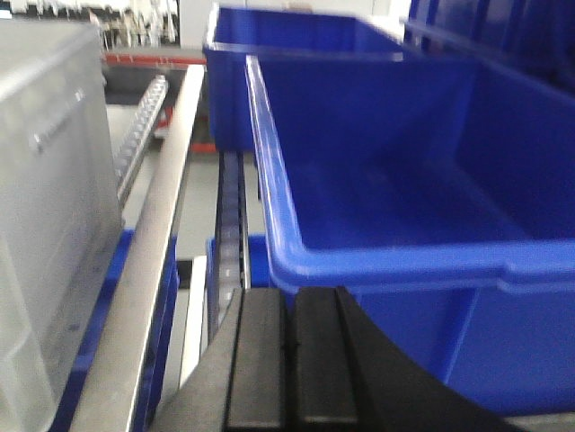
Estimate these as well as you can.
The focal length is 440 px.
What distance is the large blue bin seen at (396, 197) from the camera at? Tell me briefly.
Answer:
637mm, roughly.
What distance is the surface at (85, 94) from the camera at? Tell me briefly.
Answer:
376mm, roughly.
What distance is the surface at (471, 235) from the camera at? Tell me briefly.
Answer:
561mm, roughly.
What distance is the surface at (130, 272) from the camera at? Tell me briefly.
Answer:
399mm, roughly.
What distance is the surface at (423, 379) from the camera at? Tell me briefly.
Answer:
77mm, roughly.
What distance is the surface at (115, 391) from the camera at? Tell me briefly.
Answer:
298mm, roughly.
Depth estimate for the surface at (227, 162), please. Tell me briefly.
Answer:
706mm, roughly.
